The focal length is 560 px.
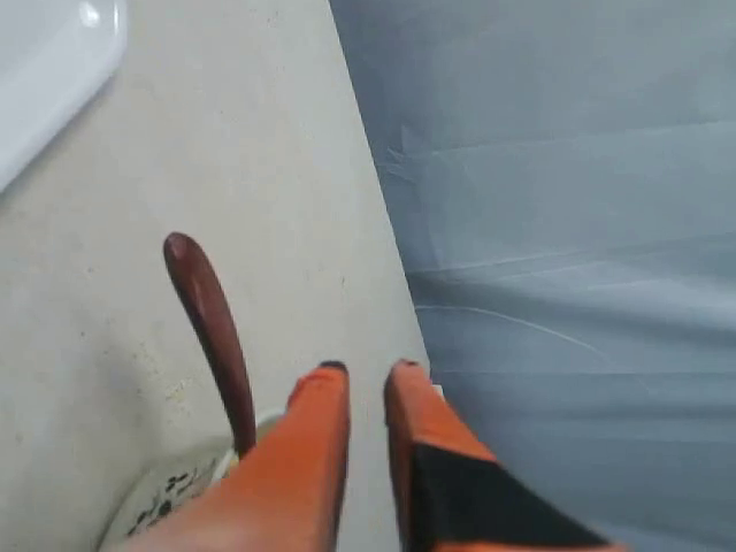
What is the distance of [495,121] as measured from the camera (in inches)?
26.84

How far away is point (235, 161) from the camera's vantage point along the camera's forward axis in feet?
1.017

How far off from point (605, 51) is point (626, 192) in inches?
7.87

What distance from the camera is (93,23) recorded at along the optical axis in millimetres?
203

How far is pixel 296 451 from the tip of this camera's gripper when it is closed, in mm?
41

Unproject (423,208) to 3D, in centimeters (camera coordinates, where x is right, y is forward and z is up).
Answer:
(8.1, 79.4, 5.9)

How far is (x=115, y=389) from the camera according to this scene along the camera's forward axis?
0.693 ft

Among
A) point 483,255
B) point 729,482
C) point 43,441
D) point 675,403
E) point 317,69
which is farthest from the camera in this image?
point 729,482

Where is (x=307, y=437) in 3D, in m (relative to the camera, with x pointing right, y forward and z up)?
(-0.009, 0.085, -0.028)

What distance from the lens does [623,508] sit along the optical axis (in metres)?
1.316

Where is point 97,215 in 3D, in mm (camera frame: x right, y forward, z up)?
(-98, 207, 13)

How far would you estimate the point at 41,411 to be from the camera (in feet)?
0.587

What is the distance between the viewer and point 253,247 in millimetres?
326

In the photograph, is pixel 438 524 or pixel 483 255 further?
pixel 483 255

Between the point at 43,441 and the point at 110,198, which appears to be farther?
the point at 110,198

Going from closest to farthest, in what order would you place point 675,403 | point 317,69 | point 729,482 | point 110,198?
point 110,198
point 317,69
point 675,403
point 729,482

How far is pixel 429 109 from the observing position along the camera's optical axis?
2.242 ft

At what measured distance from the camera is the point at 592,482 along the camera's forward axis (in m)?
1.260

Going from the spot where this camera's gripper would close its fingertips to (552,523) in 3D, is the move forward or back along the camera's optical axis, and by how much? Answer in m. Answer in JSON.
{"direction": "back", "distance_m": 0.055}

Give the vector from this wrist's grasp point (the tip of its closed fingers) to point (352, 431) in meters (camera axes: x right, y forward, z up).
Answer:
(-0.014, 0.371, -0.125)

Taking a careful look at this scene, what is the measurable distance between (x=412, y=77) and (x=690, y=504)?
117.4 cm

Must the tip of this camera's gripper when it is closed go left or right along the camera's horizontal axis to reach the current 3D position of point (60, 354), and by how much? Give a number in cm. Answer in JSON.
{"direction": "left", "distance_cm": 10.2}

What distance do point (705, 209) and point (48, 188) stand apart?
76.5 centimetres

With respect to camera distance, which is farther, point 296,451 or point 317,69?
point 317,69

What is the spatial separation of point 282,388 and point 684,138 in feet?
1.859

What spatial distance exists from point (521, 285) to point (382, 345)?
0.347 meters

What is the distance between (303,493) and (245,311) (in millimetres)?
250
